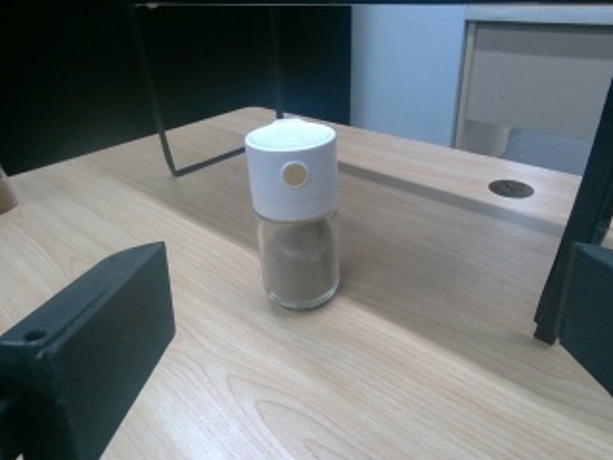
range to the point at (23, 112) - 0.841 m
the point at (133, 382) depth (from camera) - 0.078 m
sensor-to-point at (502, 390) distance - 0.289 m
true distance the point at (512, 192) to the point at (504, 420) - 0.382 m
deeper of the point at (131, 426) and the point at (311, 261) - the point at (311, 261)
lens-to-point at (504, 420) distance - 0.267 m
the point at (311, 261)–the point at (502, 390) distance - 0.174 m
